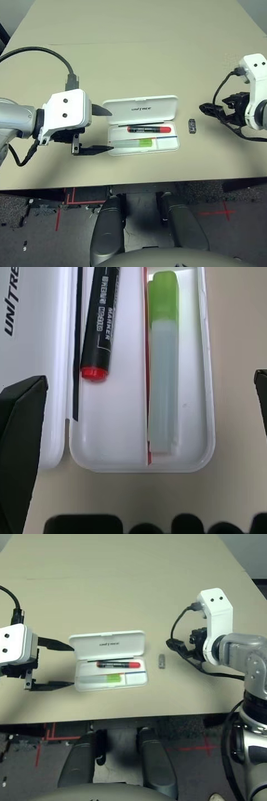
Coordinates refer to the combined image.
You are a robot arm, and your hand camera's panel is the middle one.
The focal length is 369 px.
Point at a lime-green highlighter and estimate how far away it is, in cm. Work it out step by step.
Position in the image: (162, 354)
Endpoints: (163, 271), (163, 453)
Size in pixels = 453 − 271 = 182 px
True size ≈ 11.1 cm
Depth = focal length × true size ÷ size in pixels = 369 × 11.1 ÷ 182 = 22.5 cm
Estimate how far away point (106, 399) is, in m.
0.230
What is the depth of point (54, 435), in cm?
21.6
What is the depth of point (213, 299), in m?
0.237
